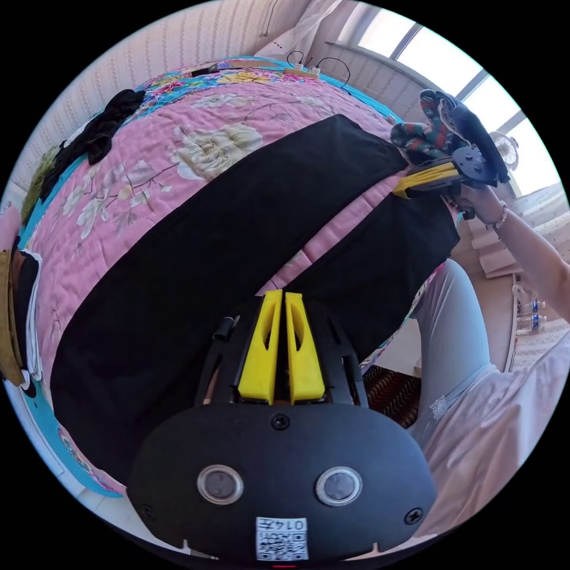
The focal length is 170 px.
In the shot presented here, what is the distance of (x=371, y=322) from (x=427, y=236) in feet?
0.854

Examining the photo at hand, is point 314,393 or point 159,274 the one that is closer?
point 314,393

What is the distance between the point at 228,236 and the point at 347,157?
289mm

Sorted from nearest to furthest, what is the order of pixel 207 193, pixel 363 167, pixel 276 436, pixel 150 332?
pixel 276 436 < pixel 150 332 < pixel 207 193 < pixel 363 167

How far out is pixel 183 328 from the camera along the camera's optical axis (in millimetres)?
171

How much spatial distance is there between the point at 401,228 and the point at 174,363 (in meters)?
0.418

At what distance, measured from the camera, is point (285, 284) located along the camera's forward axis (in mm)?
207

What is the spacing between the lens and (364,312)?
0.714 feet

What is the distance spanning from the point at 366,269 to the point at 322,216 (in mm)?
100

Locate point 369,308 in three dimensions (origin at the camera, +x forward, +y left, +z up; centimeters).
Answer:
(22.0, -11.8, -2.6)

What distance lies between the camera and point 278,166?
226 mm

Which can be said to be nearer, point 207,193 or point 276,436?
point 276,436

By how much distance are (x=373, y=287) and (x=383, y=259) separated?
5.5 cm

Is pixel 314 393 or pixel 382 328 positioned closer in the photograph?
pixel 314 393

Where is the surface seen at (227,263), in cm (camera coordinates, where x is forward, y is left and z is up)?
(19.3, 7.2, 3.3)

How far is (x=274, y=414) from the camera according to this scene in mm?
48

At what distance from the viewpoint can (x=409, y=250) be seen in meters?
0.259

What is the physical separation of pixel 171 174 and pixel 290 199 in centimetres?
21.8

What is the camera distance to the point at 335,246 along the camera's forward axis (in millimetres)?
225

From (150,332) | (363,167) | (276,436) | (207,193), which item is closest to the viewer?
(276,436)

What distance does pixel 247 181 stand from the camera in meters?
0.214

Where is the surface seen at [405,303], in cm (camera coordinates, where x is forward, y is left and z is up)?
(24.7, -20.7, -2.2)

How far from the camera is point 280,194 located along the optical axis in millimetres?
219
